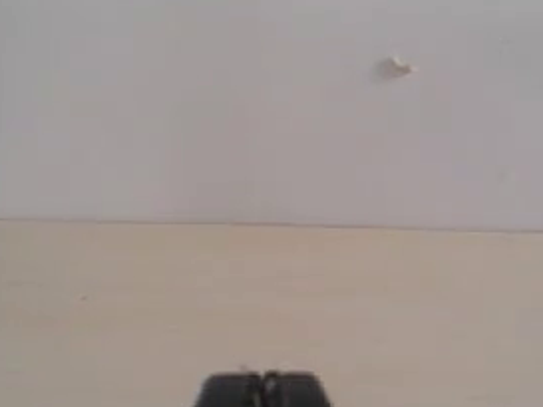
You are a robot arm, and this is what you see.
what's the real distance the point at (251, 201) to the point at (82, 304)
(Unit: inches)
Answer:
Around 5.5 in.
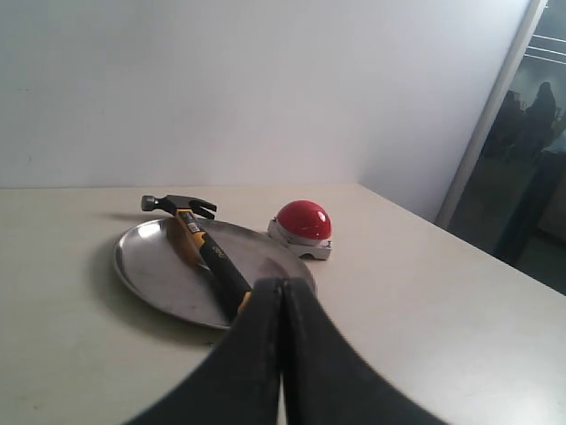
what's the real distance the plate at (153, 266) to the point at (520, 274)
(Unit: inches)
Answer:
Around 28.7 in.
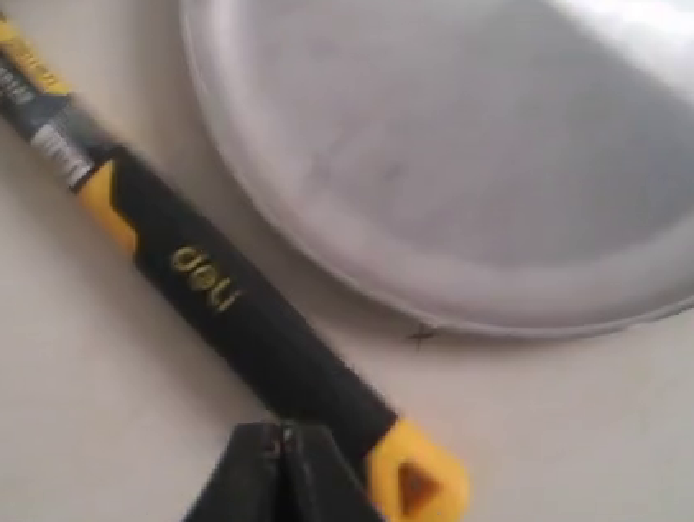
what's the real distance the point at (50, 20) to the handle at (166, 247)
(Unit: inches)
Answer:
Around 4.2 in.
